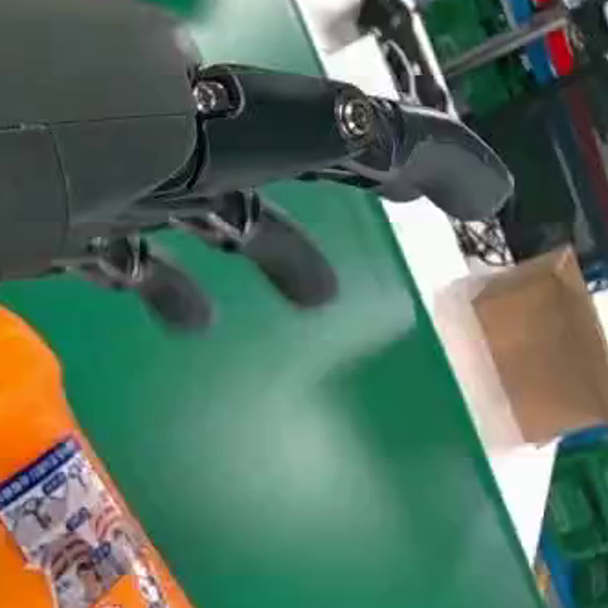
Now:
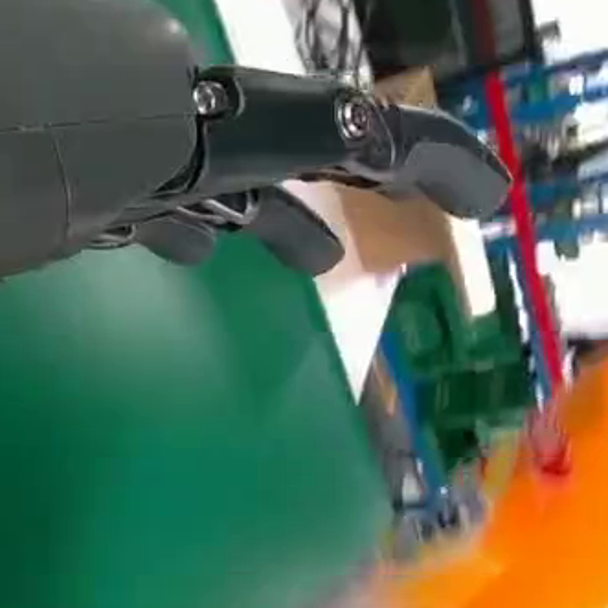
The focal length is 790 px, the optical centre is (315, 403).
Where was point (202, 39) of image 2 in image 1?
[368, 225]
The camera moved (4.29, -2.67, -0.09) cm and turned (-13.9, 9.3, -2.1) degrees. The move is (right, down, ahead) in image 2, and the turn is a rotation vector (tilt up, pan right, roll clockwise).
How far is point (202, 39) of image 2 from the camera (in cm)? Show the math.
Same point in image 1: (368, 225)
Lens distortion: small
Without the rotation = (368, 225) rotated by (13.9, -9.3, 2.1) degrees = (249, 6)
Parallax in x = 249 - 202 = 47 px
Pixels from centre = 249 - 315 = -66 px
Depth = (focal length × move right - pixels from centre × move ahead) / parallax = (790 × 4.29 - (-66) × (-0.09)) / 47 = (3389.1 - 5.94) / 47 = 3383.16 / 47 = 72.0 cm
